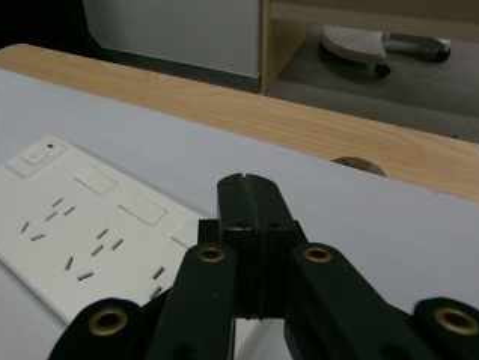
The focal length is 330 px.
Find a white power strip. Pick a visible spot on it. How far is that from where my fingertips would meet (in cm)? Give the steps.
Where the fingertips would meet: at (240, 199), depth ≈ 11.2 cm
White power strip: at (89, 235), depth ≈ 18.6 cm
Forward = object depth - fingertip depth = 18.6 - 11.2 = 7.4 cm
Right of the fingertips ≈ -8.0 cm
Down from the fingertips ≈ 2.5 cm
Straight-line distance = √(forward² + right² + down²) = √(7.4² + (-8.0)² + 2.5²) = 11.2 cm
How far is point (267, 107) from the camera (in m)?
0.345
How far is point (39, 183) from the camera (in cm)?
22.0
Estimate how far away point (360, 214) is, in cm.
21.4
